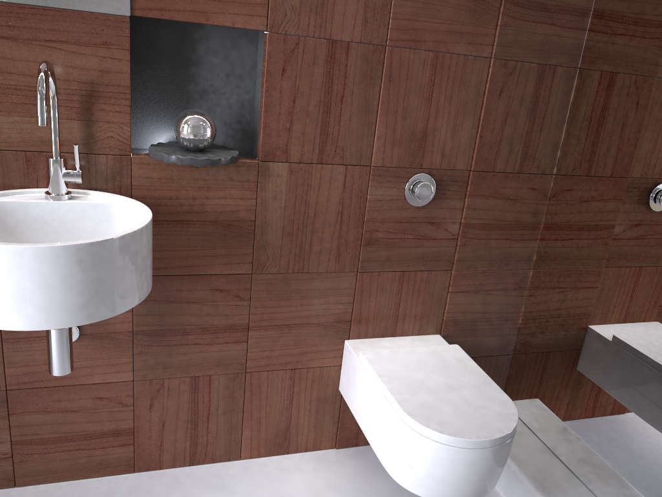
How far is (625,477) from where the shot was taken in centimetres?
153

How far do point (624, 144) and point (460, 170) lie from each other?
0.43 meters

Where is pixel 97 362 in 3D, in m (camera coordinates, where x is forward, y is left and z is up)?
(1.56, 0.63, -0.31)

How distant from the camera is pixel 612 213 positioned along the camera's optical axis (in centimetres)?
157

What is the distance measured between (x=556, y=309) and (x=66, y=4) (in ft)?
5.11

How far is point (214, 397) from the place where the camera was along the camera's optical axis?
1.70 m

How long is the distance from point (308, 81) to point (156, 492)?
1226mm

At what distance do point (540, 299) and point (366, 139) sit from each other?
793 millimetres

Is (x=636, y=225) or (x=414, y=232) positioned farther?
(x=414, y=232)

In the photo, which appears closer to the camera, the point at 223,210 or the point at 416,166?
the point at 223,210

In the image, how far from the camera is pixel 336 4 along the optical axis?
1424 mm

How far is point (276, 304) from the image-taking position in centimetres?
166

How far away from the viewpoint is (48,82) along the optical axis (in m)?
1.23

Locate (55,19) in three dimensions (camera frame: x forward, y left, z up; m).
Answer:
(1.26, 0.60, 0.50)

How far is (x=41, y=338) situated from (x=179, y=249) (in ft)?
1.38

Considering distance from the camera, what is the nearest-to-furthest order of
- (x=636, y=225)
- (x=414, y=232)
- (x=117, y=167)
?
1. (x=117, y=167)
2. (x=636, y=225)
3. (x=414, y=232)

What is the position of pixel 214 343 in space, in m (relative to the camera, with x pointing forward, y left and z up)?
(1.64, 0.33, -0.27)

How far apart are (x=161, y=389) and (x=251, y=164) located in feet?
2.29

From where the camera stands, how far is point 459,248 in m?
1.77

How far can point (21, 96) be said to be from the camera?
4.22 feet

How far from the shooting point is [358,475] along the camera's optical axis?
1.80m

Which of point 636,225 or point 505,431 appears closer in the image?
point 505,431

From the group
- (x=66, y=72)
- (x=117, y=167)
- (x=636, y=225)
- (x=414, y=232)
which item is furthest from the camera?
(x=414, y=232)
